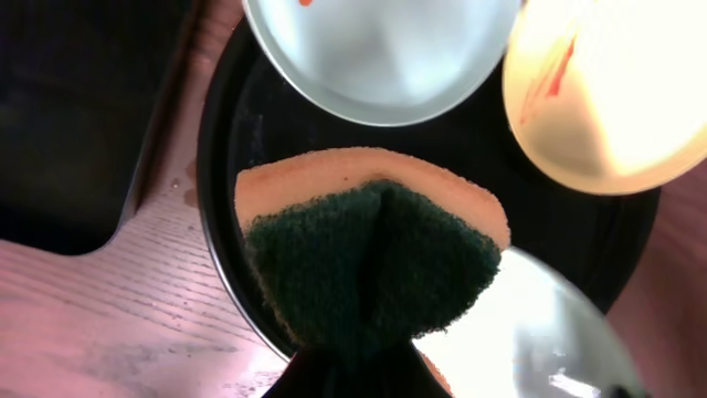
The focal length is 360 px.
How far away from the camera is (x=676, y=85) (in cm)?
26.9

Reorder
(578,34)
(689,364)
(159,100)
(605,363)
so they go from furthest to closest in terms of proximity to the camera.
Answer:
(689,364), (578,34), (159,100), (605,363)

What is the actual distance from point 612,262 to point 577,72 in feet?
0.556

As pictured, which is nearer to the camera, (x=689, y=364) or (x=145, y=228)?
(x=145, y=228)

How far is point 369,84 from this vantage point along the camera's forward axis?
244 mm

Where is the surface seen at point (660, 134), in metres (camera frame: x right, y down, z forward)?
(0.236, -0.051, 0.275)

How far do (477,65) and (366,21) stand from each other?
0.272 feet

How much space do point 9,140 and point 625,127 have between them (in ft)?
1.433

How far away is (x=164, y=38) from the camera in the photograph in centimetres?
23.1

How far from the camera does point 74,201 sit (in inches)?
9.23

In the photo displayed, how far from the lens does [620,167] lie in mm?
283

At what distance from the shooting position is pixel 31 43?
0.716 feet

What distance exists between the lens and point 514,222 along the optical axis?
296 millimetres

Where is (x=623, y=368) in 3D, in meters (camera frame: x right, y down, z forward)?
(0.123, 0.078, 0.164)

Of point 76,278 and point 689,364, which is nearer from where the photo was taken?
point 76,278

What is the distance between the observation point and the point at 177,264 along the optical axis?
253mm

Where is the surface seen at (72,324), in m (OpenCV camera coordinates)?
(-0.197, 0.086, 0.245)

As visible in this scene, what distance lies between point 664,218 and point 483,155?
202 mm

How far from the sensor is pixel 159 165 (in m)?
0.242

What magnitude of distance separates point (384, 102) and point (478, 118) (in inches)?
3.16

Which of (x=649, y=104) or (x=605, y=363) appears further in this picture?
(x=649, y=104)

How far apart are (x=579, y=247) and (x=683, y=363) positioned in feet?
0.623

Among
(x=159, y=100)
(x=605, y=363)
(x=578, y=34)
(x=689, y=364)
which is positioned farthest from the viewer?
(x=689, y=364)
